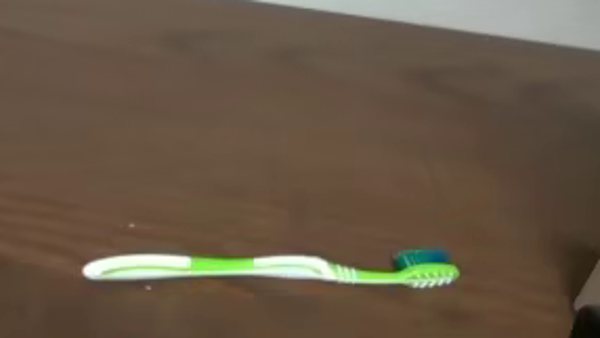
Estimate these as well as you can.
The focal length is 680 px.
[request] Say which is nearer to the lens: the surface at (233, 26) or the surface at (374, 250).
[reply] Looks like the surface at (374, 250).
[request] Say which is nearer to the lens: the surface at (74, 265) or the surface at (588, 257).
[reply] Looks like the surface at (74, 265).
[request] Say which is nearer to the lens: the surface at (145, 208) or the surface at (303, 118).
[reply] Looks like the surface at (145, 208).
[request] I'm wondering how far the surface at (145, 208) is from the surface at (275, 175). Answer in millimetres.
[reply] Somewhere around 84mm.
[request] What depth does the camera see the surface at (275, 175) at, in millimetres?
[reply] Around 409mm.
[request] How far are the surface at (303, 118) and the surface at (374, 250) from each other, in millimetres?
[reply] I get 124mm.
